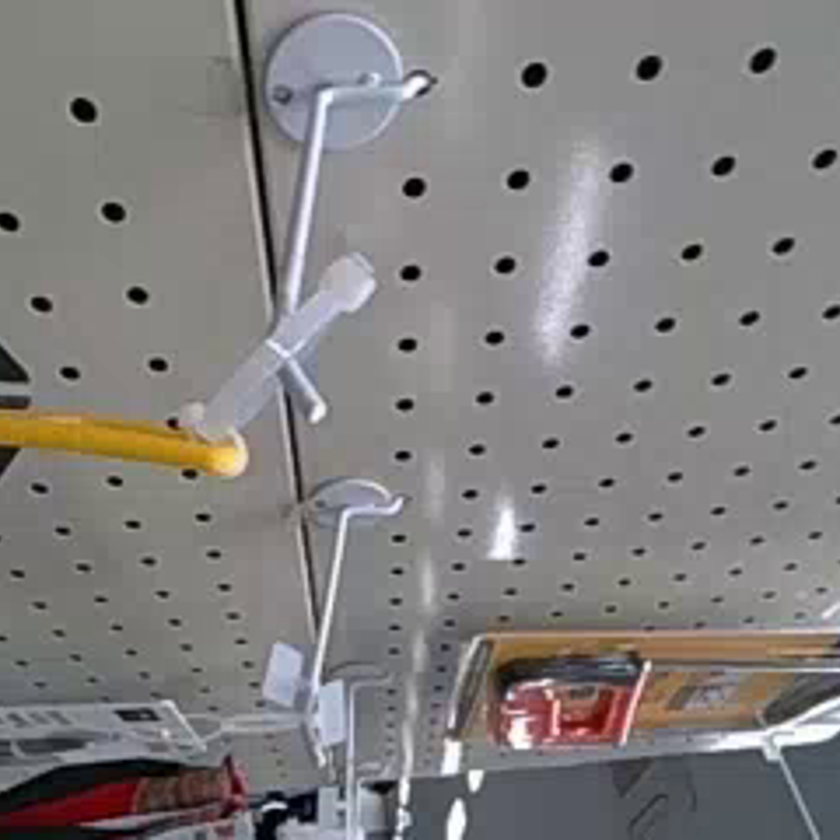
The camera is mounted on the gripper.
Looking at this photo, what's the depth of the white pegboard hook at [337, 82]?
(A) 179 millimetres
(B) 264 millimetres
(A) 179 millimetres
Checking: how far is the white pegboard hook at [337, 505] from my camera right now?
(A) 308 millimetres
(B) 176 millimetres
(A) 308 millimetres
